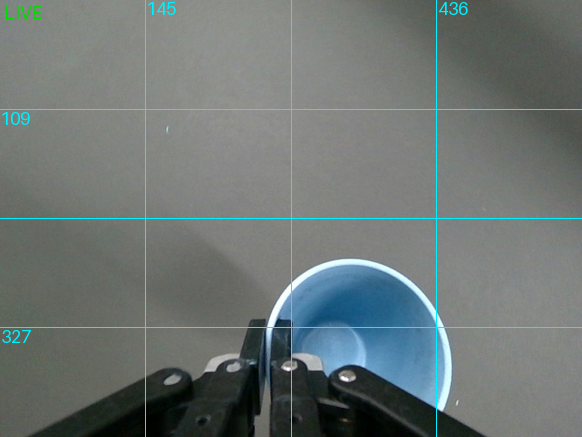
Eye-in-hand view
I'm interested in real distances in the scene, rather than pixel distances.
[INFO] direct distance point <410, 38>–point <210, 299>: 37.3 cm
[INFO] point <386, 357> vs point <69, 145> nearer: Point <386, 357>
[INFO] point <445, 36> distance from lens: 40.6 cm
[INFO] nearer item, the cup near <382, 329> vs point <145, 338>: The cup near <382, 329>
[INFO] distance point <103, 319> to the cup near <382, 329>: 31.8 cm
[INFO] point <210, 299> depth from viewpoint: 37.9 cm
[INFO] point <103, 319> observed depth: 37.9 cm
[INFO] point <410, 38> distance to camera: 40.7 cm
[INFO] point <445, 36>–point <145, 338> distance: 47.8 cm
